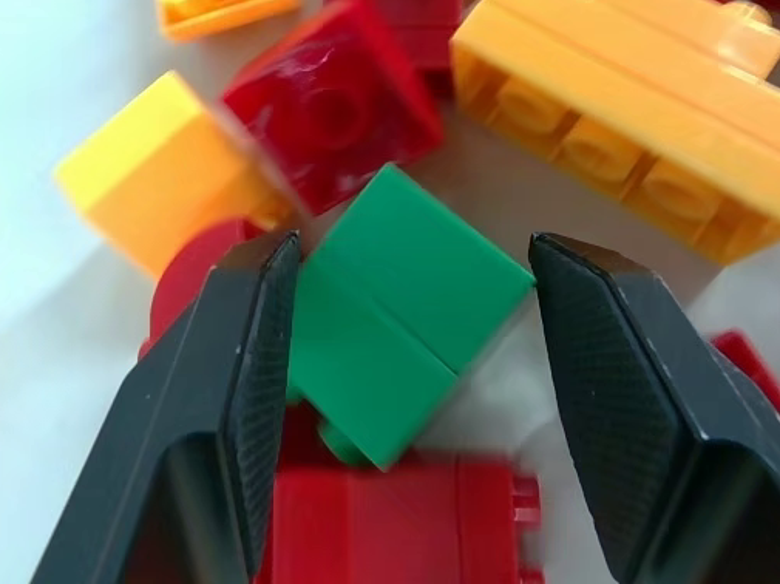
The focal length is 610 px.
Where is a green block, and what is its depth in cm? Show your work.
Location: (422, 263)
Endpoints: (345, 214), (495, 331)
Size in pixels = sqrt((495 - 345)**2 + (331 - 214)**2) = 190 px
True size ~ 3.0 cm
Depth = focal length * true size / size in pixels = 610 * 3.0 / 190 = 9.6 cm
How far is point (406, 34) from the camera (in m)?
0.118
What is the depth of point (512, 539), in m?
0.085
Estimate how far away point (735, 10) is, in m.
0.098
